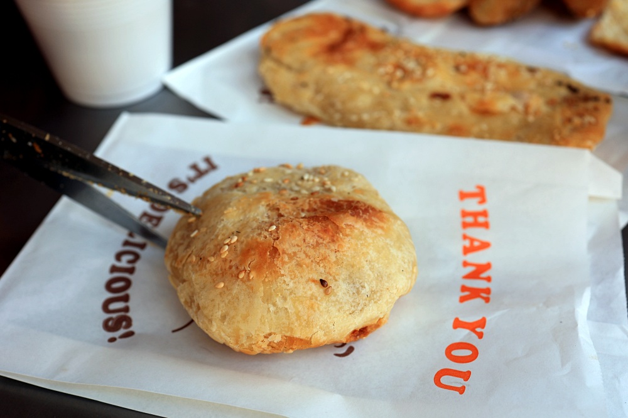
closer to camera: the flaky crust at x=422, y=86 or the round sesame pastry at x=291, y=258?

The round sesame pastry is closer.

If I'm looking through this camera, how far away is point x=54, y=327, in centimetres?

Maybe 33.8cm.

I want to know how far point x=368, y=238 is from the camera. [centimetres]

32.8cm or so.

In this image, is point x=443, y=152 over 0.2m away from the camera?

yes

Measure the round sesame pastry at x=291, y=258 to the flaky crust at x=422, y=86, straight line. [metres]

Just about 0.150m.

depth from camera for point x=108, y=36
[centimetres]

42.7cm.

